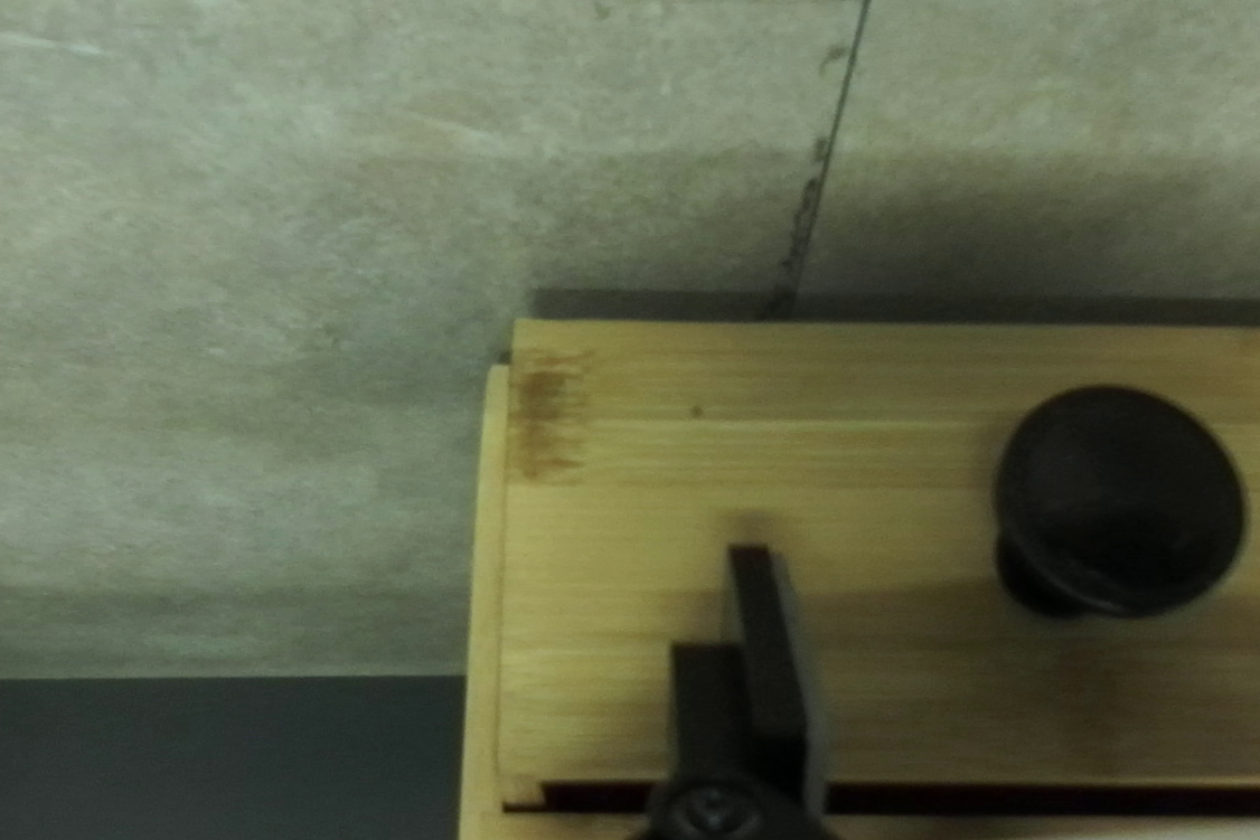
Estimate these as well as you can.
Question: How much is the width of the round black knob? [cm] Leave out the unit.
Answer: 3.2

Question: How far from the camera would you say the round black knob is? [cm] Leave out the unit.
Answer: 16.0

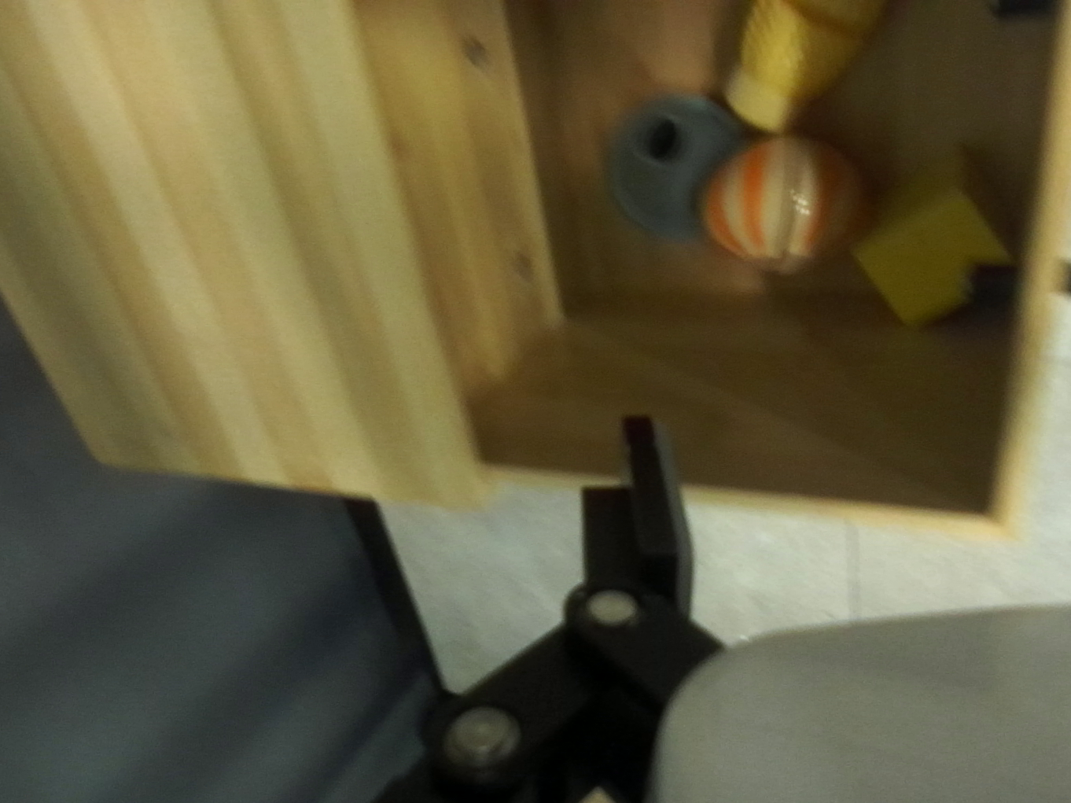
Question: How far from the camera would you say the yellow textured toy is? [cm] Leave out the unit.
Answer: 29.4

